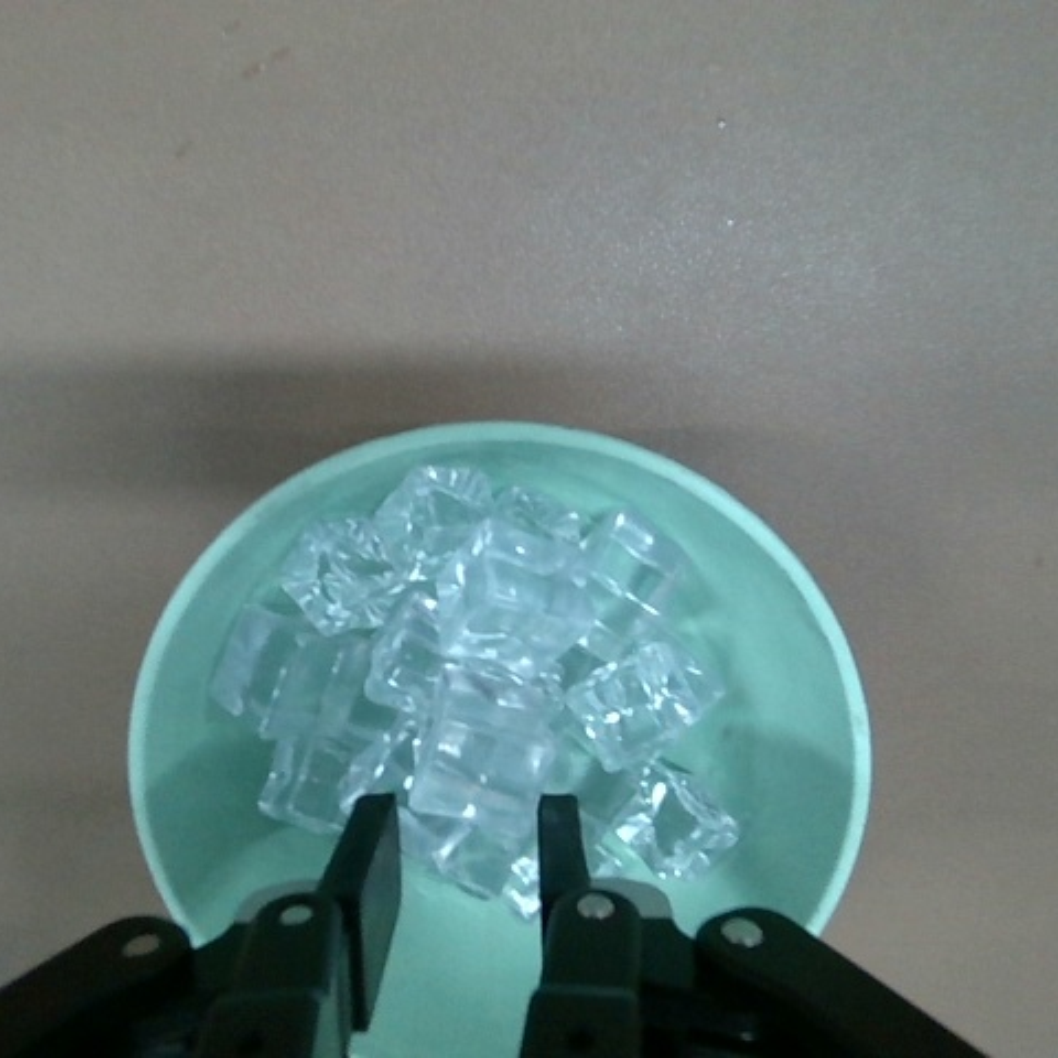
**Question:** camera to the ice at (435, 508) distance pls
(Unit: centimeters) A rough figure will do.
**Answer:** 17 centimeters

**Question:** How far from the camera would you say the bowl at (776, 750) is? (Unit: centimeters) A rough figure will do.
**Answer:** 18 centimeters

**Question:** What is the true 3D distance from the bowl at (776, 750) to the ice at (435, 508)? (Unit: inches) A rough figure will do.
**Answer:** 3 inches

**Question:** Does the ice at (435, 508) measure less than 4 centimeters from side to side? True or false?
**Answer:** True

